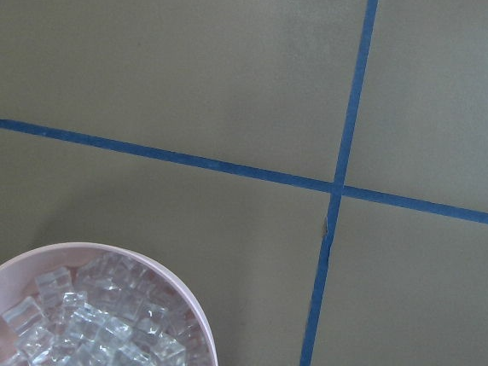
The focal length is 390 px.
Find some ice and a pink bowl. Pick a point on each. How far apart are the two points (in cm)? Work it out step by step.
Ice: pixel (26, 315), depth: about 32.1 cm
Pink bowl: pixel (18, 272), depth: about 29.7 cm
Offset in the image plane: about 4.3 cm
Depth offset = 32.1 - 29.7 = 2.4 cm
Distance = sqrt(offset in the image plane^2 + depth offset^2) = sqrt(4.3^2 + 2.4^2) = 4.9 cm
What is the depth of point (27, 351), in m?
0.31
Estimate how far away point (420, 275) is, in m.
0.37
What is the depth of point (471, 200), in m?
0.38
